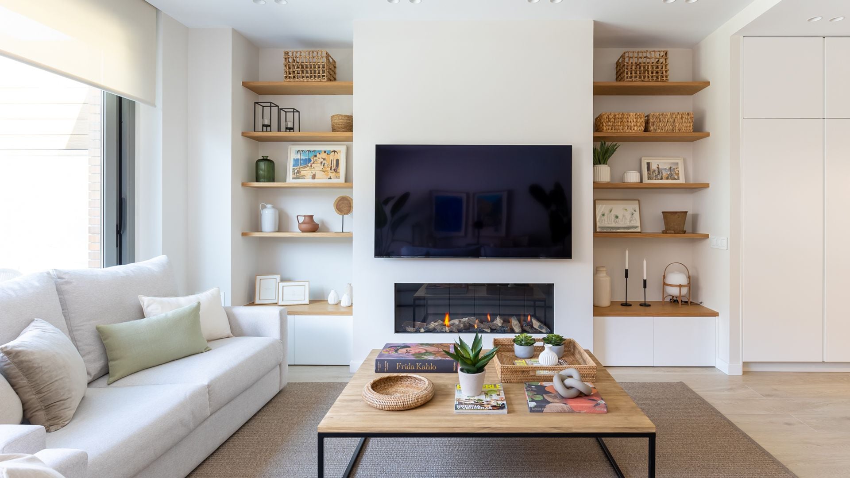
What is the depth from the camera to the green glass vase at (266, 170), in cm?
377.5
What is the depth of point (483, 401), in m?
1.789
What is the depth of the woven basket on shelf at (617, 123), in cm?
361.1
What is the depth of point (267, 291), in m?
3.803
